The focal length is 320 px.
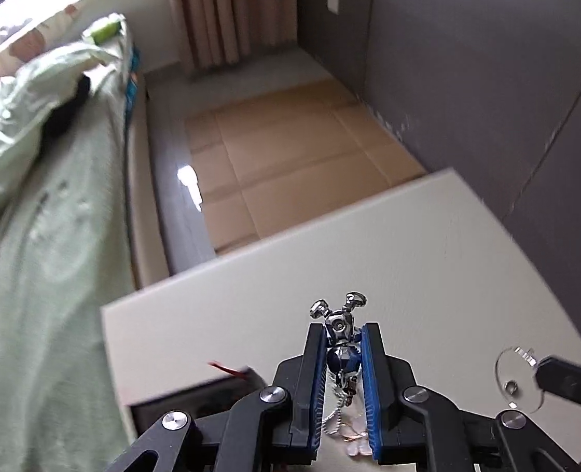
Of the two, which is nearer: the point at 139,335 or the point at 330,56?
the point at 139,335

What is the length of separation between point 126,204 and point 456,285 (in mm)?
610

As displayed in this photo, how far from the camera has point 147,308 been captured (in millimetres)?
289

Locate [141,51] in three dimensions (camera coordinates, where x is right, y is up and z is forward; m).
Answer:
(-0.762, 0.889, 1.249)

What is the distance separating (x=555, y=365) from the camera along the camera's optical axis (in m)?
0.119

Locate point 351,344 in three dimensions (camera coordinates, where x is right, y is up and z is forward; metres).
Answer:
(0.025, -0.046, 0.129)

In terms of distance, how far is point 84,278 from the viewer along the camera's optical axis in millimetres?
326

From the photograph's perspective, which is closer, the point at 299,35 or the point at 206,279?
the point at 206,279

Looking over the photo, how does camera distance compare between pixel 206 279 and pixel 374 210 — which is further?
pixel 374 210

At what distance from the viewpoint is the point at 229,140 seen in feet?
3.601

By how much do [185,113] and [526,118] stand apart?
3.993ft

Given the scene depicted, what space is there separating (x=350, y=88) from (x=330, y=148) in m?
0.379

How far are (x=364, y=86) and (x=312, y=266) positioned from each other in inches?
40.47

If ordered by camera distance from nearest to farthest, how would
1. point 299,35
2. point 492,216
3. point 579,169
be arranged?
1. point 492,216
2. point 579,169
3. point 299,35

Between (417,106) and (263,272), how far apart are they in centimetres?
80.0

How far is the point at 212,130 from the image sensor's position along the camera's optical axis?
114.6 centimetres

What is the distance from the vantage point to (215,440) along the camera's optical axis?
72mm

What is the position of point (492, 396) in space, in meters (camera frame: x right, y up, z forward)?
(0.168, -0.138, 0.208)

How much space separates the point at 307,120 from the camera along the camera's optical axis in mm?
1120

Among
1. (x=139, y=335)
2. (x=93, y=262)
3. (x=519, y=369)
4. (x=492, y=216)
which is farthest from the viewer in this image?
(x=93, y=262)

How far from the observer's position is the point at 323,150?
1018 millimetres

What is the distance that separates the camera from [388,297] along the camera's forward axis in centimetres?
27.3

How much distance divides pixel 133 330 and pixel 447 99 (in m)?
0.843
